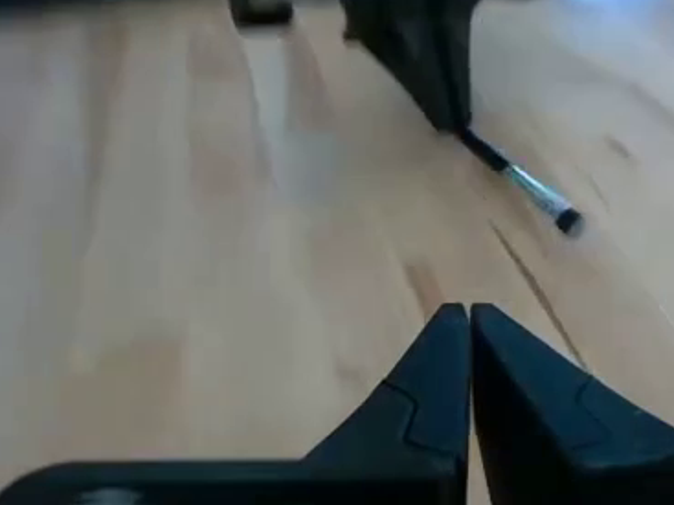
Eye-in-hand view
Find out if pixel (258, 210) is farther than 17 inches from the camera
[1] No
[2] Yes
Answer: [1]
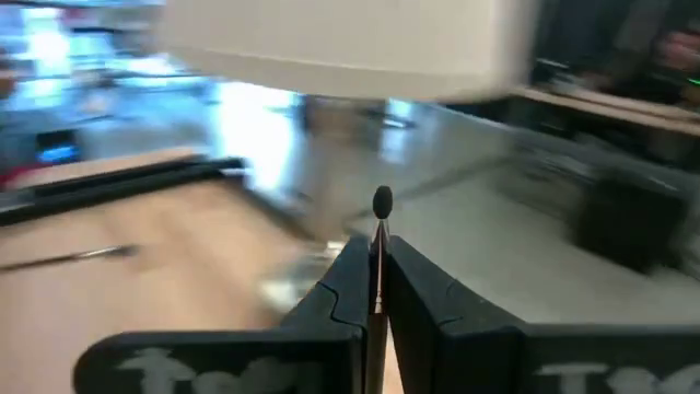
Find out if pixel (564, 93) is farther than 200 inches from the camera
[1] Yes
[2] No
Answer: [2]
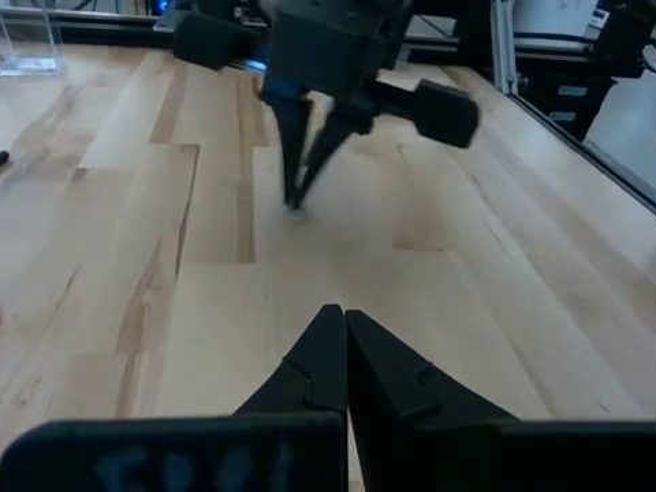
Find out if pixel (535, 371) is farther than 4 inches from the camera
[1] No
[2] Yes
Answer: [2]
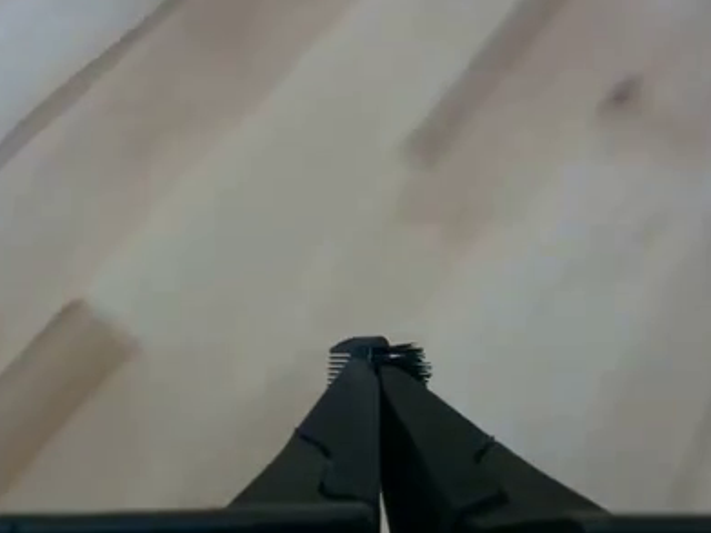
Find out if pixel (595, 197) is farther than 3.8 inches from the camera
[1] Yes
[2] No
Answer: [1]
